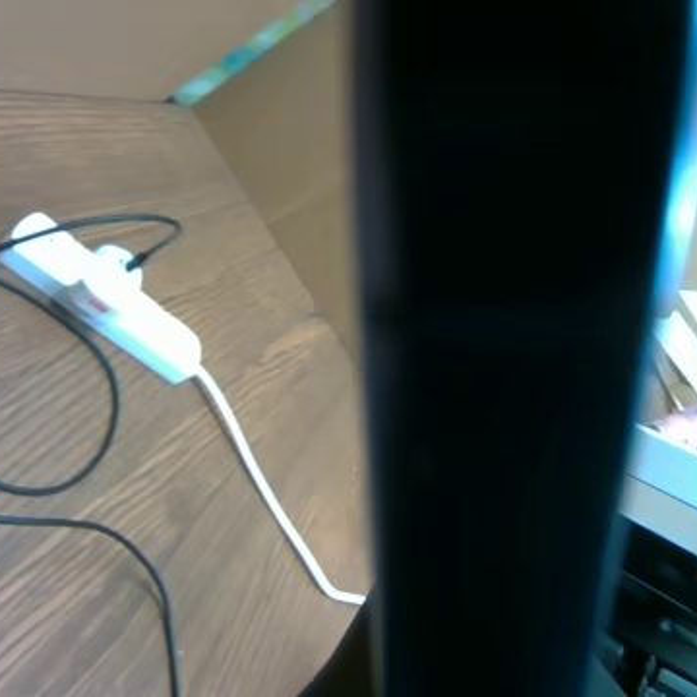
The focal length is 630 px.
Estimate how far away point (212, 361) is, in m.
0.733
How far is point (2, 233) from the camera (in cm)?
55.0
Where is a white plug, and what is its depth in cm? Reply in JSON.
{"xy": [86, 279], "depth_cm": 54.4}
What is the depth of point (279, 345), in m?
0.891
